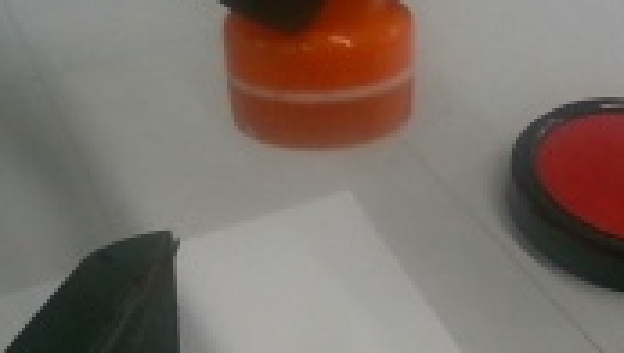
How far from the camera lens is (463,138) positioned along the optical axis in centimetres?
24.6

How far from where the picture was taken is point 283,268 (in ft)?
0.679

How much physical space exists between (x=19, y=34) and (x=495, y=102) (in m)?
0.173

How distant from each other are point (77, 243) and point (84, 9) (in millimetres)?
124

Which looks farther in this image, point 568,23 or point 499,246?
point 568,23

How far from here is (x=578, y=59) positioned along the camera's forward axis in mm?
278

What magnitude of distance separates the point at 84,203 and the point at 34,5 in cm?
11.8

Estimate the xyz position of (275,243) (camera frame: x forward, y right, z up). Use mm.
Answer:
(214, -10, -18)

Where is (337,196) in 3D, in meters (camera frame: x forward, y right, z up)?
(0.227, 0.007, -0.006)

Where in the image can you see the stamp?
(319, 66)

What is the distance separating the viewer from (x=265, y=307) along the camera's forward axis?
19.7cm

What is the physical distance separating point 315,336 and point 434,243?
45 mm

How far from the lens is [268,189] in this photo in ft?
0.753

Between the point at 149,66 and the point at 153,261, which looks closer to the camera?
the point at 153,261

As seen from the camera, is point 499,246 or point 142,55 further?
point 142,55

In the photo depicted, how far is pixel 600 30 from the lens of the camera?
0.959 feet

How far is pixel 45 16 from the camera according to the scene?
303 mm

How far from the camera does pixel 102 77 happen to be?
0.273 metres
